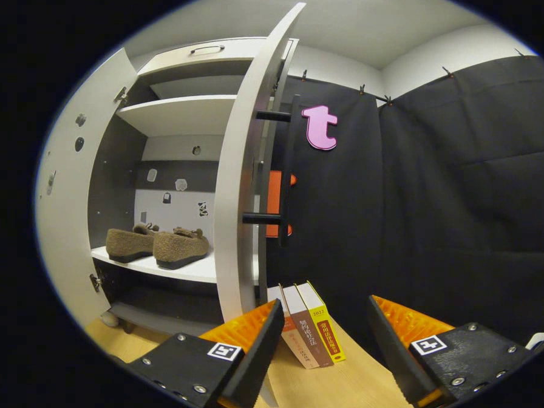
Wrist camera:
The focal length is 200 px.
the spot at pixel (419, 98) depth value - 27.5in
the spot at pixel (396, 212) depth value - 32.3in
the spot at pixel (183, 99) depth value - 16.0in
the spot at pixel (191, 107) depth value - 17.8in
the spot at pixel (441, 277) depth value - 19.5in
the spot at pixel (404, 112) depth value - 32.1in
